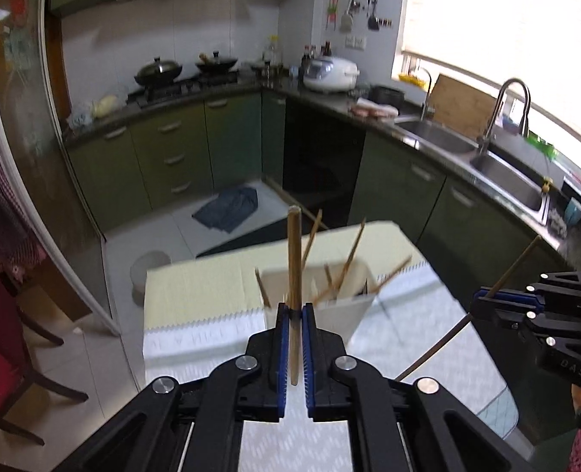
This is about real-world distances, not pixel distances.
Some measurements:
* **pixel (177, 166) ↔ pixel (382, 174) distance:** 48.9 inches
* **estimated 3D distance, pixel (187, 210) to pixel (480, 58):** 82.1 inches
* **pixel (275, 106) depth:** 59.2 inches
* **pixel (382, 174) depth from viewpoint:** 41.7 inches
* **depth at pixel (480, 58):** 33.4 inches
